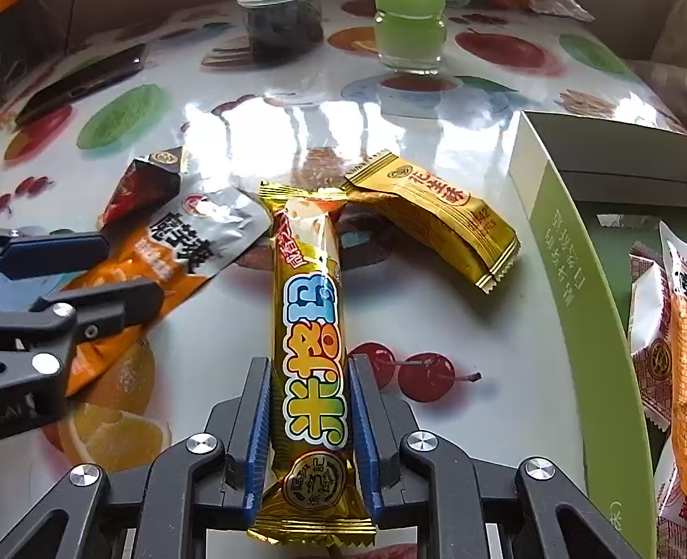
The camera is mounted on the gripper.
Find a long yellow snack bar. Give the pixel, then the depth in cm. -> column 308, row 318, 12 centimeters
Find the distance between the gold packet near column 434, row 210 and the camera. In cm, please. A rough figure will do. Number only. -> 14
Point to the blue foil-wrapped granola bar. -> not visible
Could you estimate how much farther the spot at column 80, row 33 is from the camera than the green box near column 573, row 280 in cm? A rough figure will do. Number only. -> 31
